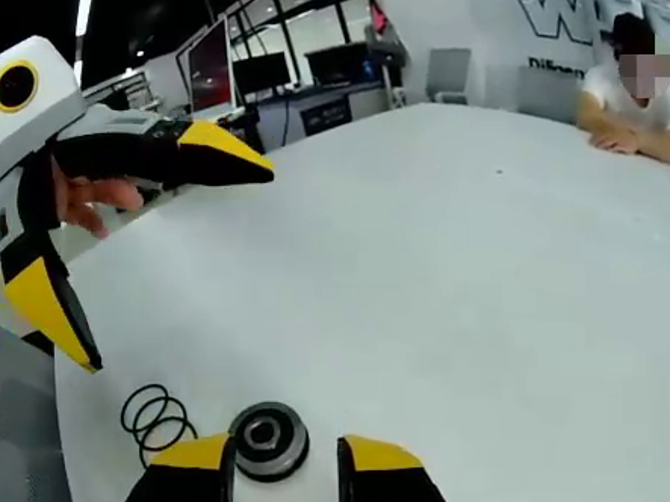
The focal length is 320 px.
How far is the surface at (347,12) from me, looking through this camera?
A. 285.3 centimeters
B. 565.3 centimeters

A. 285.3 centimeters

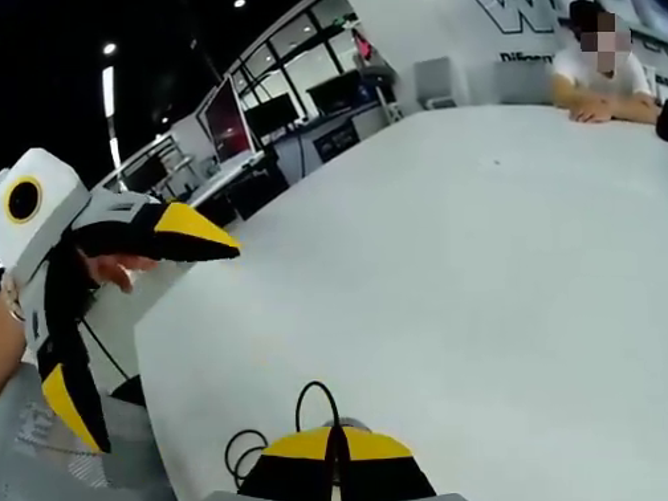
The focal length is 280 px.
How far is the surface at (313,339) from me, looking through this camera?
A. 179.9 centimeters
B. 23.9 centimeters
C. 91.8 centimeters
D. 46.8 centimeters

B. 23.9 centimeters

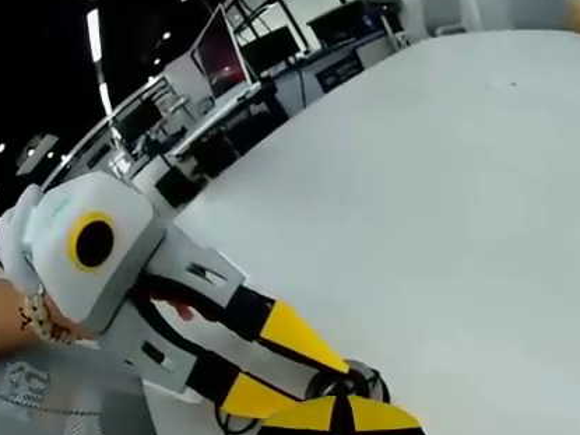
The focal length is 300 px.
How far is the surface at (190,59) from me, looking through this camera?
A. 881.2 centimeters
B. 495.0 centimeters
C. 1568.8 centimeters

B. 495.0 centimeters

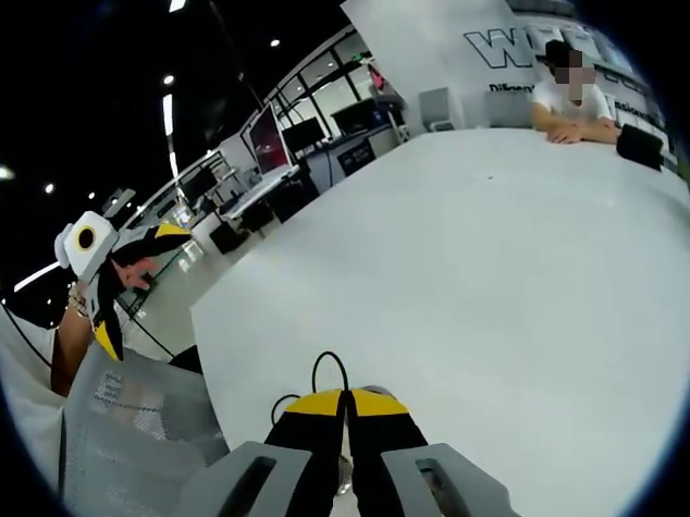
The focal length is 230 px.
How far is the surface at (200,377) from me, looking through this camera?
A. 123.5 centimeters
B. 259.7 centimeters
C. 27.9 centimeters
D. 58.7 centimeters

C. 27.9 centimeters

